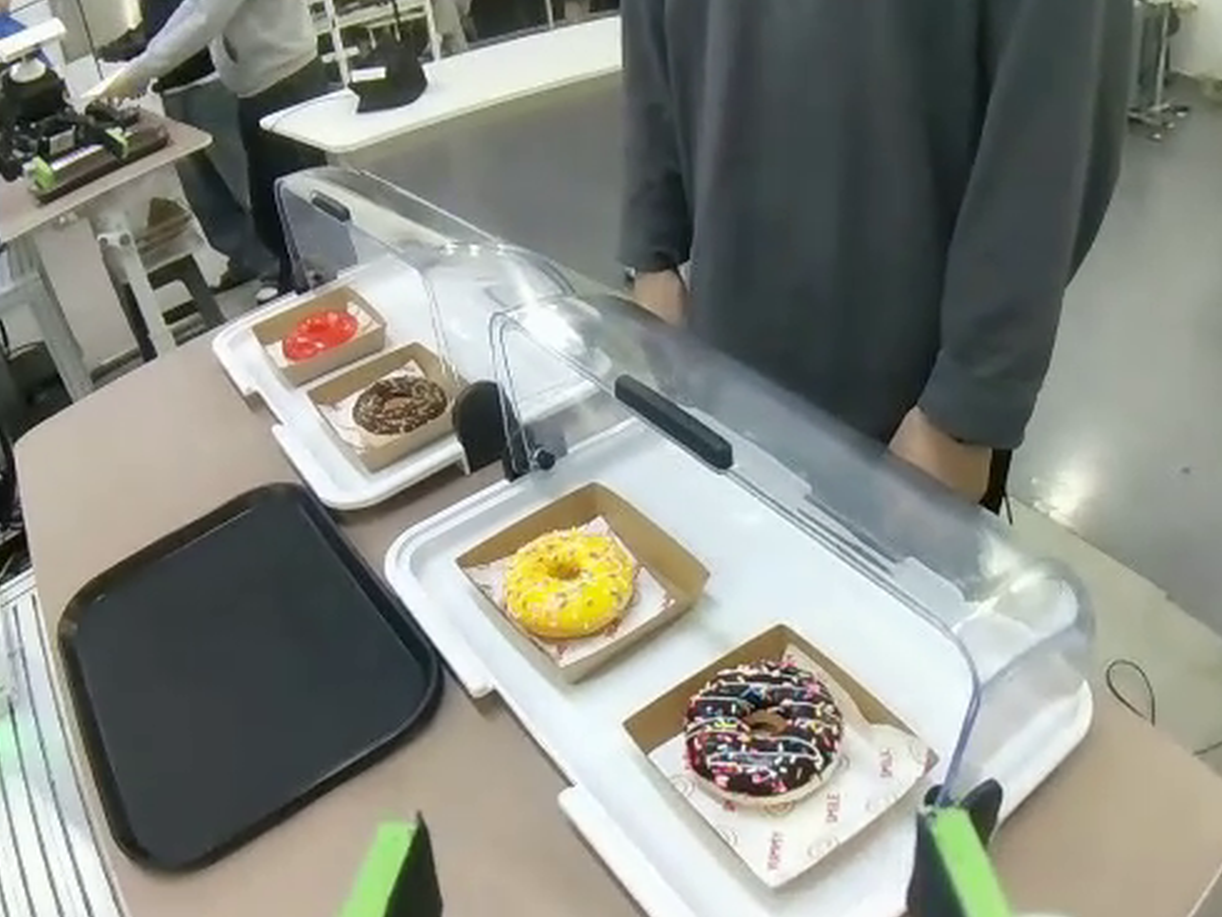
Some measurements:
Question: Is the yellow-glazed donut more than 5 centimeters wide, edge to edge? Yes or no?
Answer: Yes.

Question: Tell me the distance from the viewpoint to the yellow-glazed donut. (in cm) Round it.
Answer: Around 60 centimeters.

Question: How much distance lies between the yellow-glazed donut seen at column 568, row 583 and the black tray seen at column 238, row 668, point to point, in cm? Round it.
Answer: Around 27 centimeters.

